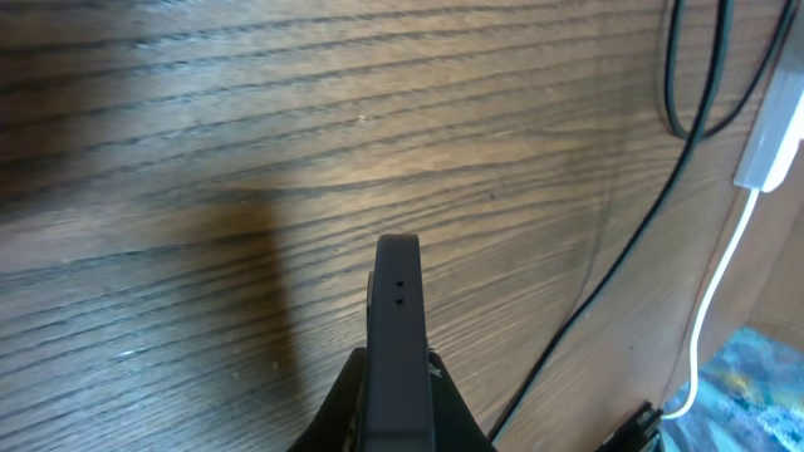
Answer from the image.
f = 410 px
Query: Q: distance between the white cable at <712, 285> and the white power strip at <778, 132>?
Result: I'd say 7.0 inches.
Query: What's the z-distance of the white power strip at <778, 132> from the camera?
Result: About 13.5 inches.
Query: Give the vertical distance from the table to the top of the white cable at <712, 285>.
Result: Its top is 0.9 inches up.
